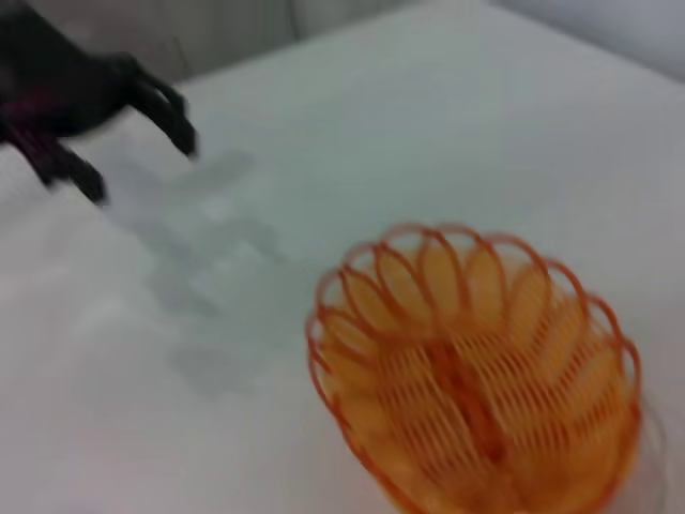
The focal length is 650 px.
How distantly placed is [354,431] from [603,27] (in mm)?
533

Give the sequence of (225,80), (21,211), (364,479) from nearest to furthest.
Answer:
(364,479), (21,211), (225,80)

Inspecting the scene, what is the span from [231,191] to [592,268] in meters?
0.300

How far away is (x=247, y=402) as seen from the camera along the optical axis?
0.377 metres

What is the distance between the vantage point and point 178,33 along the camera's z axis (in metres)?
1.810

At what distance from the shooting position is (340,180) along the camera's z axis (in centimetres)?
54.2

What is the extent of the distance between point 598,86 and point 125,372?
0.466 metres

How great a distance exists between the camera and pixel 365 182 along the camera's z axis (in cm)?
53.3

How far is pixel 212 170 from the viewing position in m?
0.591

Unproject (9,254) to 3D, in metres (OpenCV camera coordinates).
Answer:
(-0.280, -0.004, 0.539)

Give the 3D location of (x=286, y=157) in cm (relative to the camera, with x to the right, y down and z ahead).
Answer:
(-5.7, -9.1, 58.6)

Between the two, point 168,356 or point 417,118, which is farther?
point 417,118

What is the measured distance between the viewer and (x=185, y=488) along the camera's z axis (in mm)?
339

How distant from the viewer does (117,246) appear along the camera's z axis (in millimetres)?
521

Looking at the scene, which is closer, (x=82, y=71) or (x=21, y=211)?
(x=82, y=71)

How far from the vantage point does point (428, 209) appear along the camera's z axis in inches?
19.35

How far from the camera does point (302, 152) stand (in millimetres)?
589

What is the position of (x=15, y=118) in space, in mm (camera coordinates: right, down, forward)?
(-175, -73, 342)

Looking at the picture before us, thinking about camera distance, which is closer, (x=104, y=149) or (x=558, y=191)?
(x=558, y=191)

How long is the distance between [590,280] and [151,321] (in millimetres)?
289

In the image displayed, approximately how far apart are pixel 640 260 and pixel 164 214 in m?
0.367

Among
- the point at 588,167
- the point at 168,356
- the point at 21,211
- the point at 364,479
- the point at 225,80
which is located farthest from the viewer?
the point at 225,80

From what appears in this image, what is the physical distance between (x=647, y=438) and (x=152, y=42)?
177.7cm
